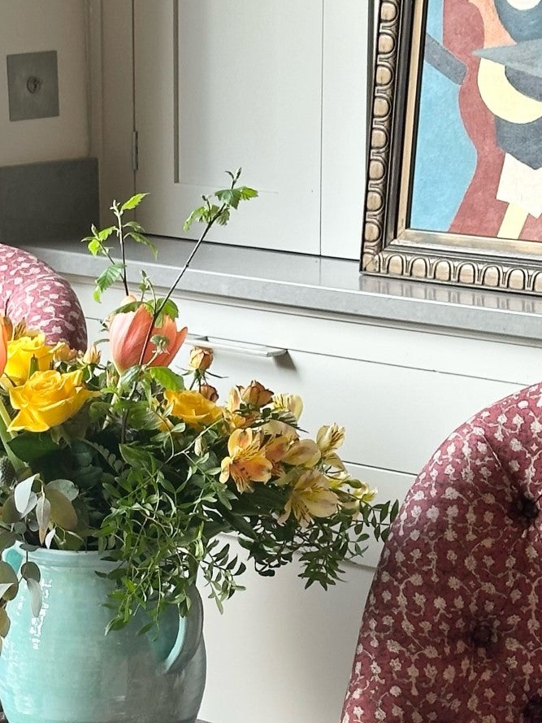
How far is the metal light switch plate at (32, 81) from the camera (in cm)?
342.8
